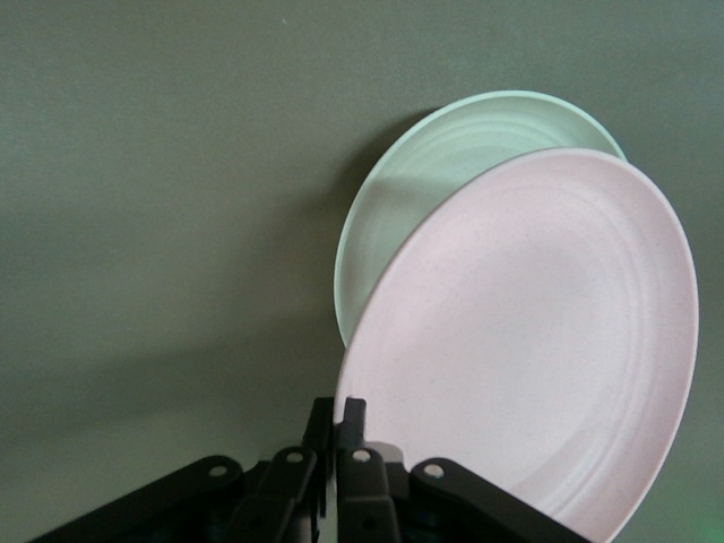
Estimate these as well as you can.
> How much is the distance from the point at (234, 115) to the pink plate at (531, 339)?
0.182 m
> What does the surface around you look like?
It is a plain, greyish-green surface with some soft shadows.
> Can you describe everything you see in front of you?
I see a pale pink plate in front of a pale green one, partly covering it. My black gripper is at the bottom of the view, with its jaw tips at the edge of the pink plate. The background is a plain greyish surface with soft shadows on it.
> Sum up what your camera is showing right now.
My black gripper is at the rim of a light pink plate that overlaps a light green plate against a plain grey surface.
